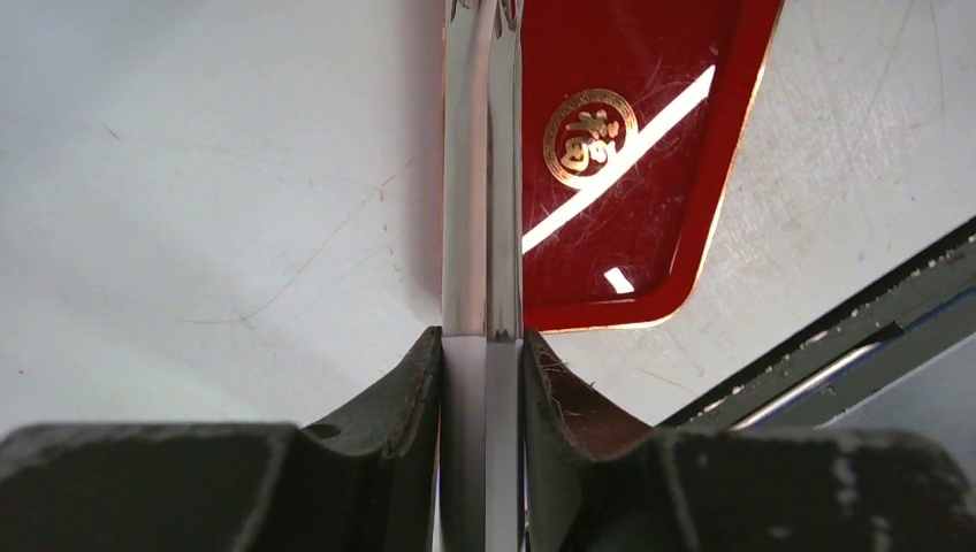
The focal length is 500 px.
Operator: Estimate the left/right move needed to align the gripper with the red tray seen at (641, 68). Use inches.
Robot: right by 3.3
Operator: Are my finger tips less than 4 in off from the gold emblem? Write 1 for yes and 0 for no.
Robot: 0
Operator: How far must the jaws travel forward to reach the level of the red tray in inches? Digits only.
Robot: 6.8
